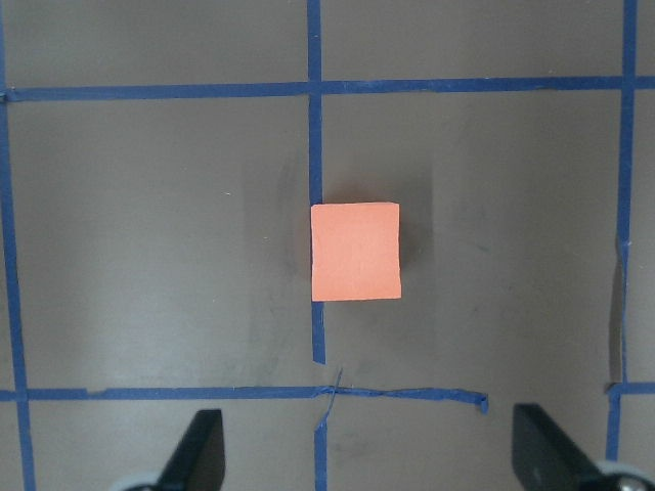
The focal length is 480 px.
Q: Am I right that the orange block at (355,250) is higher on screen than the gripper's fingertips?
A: Yes.
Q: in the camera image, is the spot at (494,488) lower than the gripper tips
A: Yes.
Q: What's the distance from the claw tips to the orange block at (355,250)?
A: I estimate 16.4 cm.
